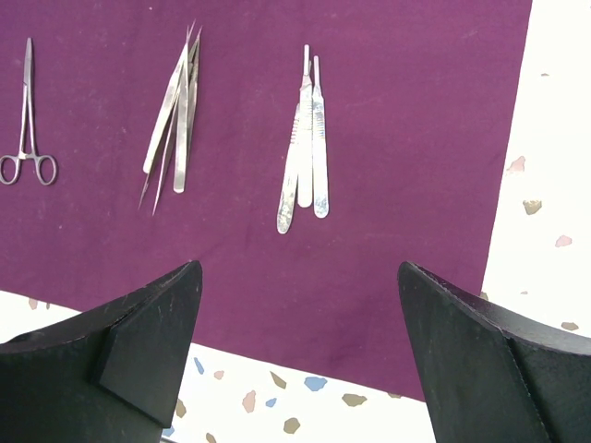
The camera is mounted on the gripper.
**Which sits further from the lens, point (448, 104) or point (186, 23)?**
Point (186, 23)

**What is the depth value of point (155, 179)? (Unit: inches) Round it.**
About 12 in

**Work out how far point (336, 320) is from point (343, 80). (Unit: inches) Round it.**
About 7 in

